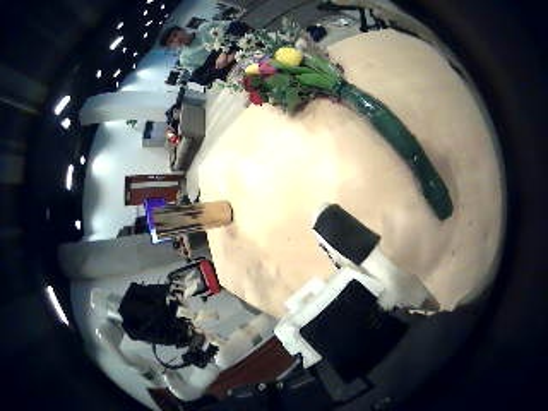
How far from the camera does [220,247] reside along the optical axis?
621mm

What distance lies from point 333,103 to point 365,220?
0.794 ft

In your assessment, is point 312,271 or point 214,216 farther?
point 214,216

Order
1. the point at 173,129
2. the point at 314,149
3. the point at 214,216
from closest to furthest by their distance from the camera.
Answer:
the point at 314,149
the point at 214,216
the point at 173,129

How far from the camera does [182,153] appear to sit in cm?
268.2

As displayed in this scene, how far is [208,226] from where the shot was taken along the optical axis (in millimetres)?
433

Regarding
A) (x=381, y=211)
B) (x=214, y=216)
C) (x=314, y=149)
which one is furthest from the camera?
(x=214, y=216)

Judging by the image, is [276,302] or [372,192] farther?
[276,302]

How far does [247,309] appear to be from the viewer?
1767 millimetres

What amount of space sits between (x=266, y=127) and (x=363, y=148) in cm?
26.5

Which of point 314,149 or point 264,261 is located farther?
point 264,261

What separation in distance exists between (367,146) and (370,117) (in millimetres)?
57

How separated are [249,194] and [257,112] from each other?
0.270 metres

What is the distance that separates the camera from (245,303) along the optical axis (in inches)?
72.98

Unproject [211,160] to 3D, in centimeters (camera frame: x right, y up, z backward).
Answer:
(-29.8, 21.6, -60.9)

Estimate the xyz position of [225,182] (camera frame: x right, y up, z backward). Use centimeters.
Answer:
(-18.8, 8.4, -52.4)

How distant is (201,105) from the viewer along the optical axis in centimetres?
251.5

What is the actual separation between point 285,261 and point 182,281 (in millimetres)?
265

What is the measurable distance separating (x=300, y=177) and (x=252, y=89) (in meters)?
0.224

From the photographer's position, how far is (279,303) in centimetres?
36.6

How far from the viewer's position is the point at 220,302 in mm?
1738

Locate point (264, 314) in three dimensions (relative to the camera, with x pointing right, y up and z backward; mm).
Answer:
(-23, -471, -439)

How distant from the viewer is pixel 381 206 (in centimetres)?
18.0
